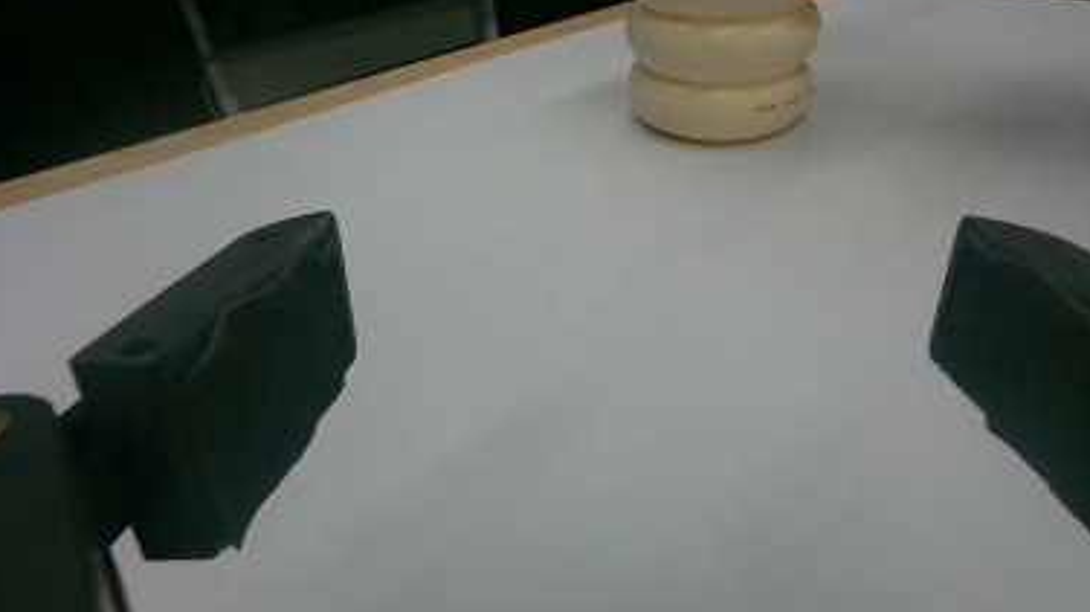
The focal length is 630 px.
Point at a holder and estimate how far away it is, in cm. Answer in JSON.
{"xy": [726, 42], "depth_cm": 30.5}
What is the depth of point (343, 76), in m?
1.736
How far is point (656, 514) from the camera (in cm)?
16.8
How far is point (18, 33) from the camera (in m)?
1.375
